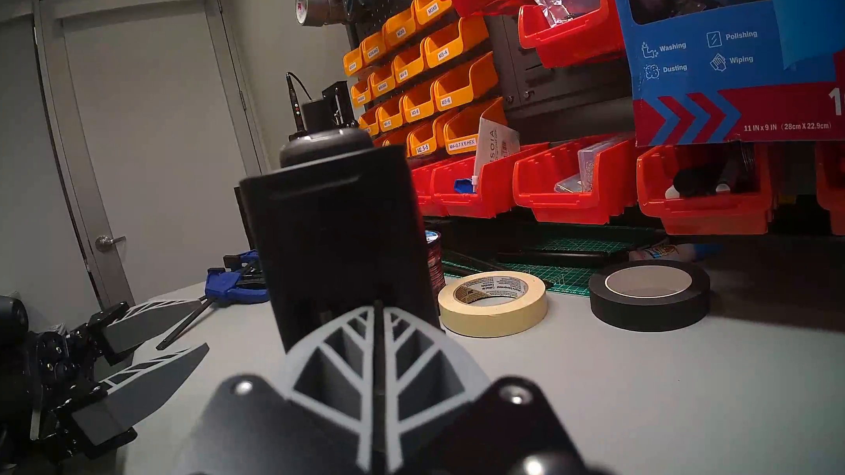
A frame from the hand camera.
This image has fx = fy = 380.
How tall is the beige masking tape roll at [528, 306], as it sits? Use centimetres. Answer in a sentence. It's 2.5 cm tall.
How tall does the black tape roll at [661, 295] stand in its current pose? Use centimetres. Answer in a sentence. It's 2.5 cm tall.
